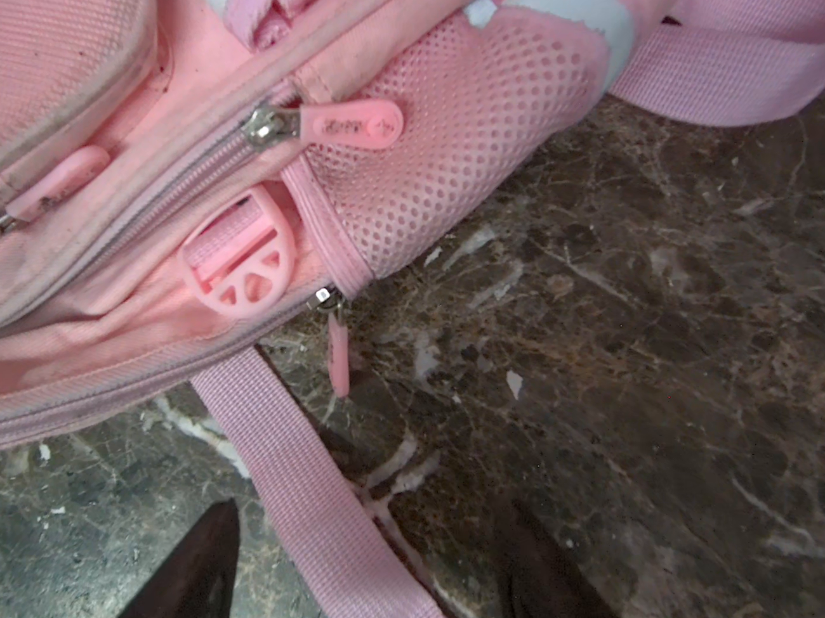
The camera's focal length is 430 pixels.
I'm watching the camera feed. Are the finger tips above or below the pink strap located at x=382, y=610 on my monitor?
In the picture, the finger tips are above the pink strap located at x=382, y=610.
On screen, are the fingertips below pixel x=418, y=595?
No.
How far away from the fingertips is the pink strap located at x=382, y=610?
Distance from the claw tips to the pink strap located at x=382, y=610 is estimated at 5.8 centimeters.
